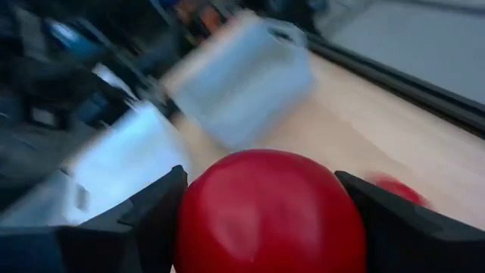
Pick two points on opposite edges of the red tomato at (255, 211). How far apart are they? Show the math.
Physical size ≈ 5.6 cm
Edge pixels: (179, 211), (357, 211)
Size in pixels = 357 - 179 = 178 px
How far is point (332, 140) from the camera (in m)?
0.306
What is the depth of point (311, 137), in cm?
32.5
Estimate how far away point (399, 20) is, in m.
1.515
